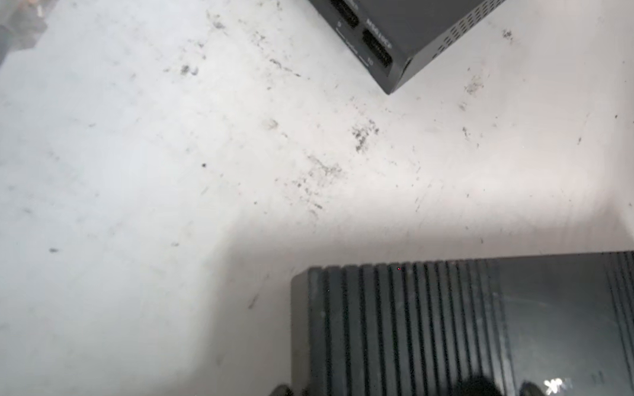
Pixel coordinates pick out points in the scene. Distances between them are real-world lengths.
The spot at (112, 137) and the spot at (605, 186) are 17.5cm apart.
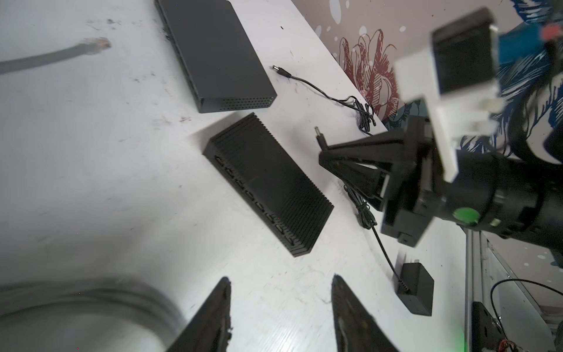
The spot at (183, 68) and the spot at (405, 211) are 26.6cm apart.
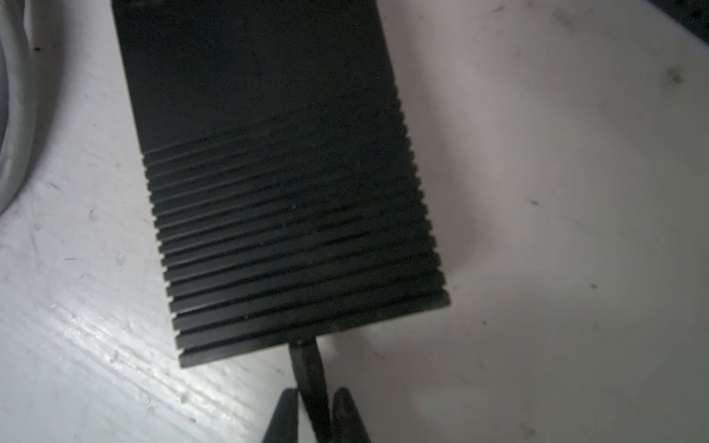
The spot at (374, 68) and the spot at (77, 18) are 10.5cm apart.
